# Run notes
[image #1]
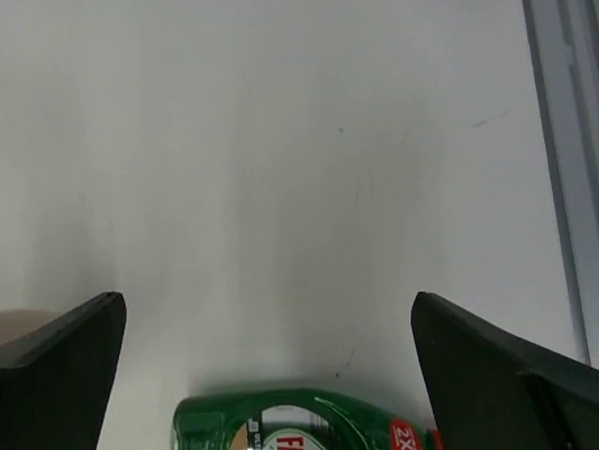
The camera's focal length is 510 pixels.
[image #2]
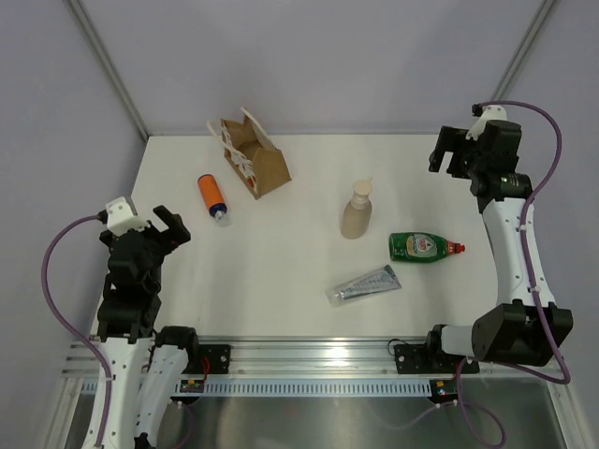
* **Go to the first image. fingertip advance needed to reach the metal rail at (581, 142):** 9.6 in
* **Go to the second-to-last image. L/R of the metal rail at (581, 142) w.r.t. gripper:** Right
